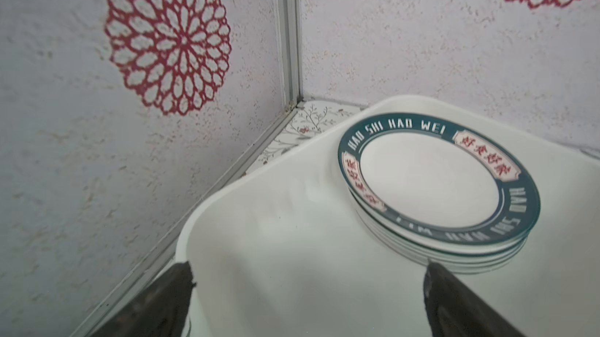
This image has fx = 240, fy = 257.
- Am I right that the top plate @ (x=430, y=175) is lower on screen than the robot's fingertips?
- No.
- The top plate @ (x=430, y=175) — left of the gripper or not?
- no
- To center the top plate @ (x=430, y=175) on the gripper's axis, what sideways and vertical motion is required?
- Move 13.7 cm right and 6.6 cm down.
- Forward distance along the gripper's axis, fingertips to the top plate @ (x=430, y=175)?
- 15.5 cm more.
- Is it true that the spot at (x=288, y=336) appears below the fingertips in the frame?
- Yes.
